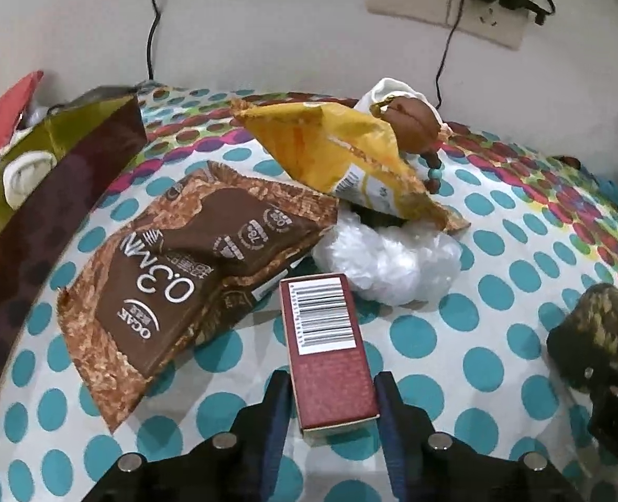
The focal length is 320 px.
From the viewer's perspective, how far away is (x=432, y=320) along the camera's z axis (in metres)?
0.152

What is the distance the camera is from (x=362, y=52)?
12.28 inches

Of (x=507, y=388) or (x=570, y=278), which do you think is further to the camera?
(x=570, y=278)

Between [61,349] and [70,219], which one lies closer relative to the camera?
[61,349]

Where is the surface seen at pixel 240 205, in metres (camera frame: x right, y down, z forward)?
(-0.030, -0.020, 0.137)

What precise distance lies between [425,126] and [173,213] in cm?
15.9

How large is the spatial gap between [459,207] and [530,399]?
0.143 metres

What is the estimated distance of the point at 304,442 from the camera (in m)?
0.112

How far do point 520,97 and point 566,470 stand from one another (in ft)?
1.197

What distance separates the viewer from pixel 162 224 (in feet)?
0.521

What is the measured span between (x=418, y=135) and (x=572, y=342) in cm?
15.2

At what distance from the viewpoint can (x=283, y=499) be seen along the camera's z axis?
95 millimetres

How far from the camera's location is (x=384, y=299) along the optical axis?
143mm

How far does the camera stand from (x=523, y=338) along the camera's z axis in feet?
0.466

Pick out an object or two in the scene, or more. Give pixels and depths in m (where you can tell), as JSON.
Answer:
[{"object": "crumpled clear plastic bag", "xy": [389, 257]}, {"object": "dotted tablecloth", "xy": [468, 330], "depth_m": 0.147}, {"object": "brown snack bag", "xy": [190, 278], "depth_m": 0.122}, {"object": "dark red box", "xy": [329, 351], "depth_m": 0.111}, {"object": "yellow chip bag", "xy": [353, 152], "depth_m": 0.146}]

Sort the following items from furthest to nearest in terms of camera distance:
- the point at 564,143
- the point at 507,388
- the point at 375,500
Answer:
the point at 564,143
the point at 507,388
the point at 375,500

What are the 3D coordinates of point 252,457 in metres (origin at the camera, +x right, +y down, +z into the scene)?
(-0.015, 0.050, 0.067)

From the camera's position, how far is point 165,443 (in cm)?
10.8
